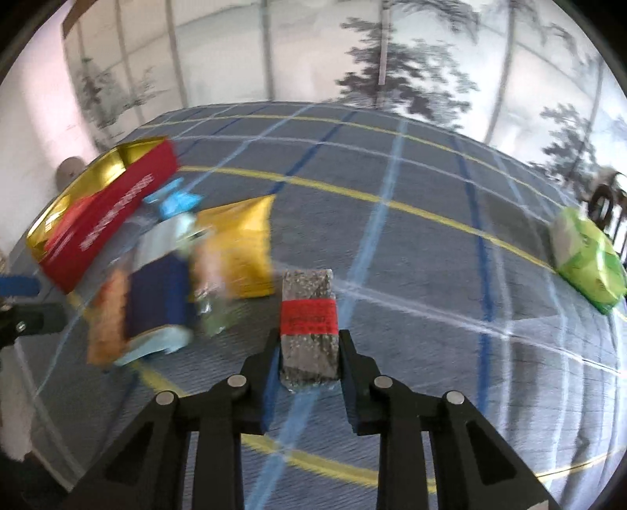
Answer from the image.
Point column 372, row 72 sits 25.5 inches from the camera.
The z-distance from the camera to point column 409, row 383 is 4.7 inches.
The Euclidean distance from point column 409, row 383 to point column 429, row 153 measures 12.8 inches.
